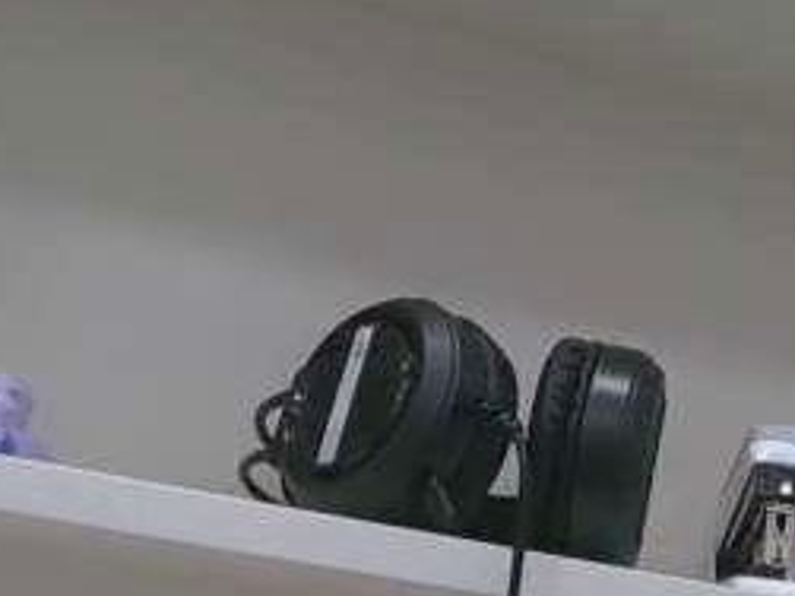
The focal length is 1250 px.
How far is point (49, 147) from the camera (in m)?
0.662
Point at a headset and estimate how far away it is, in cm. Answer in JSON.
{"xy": [397, 423], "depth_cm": 46.4}
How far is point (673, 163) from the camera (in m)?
0.754
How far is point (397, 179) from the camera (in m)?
0.709
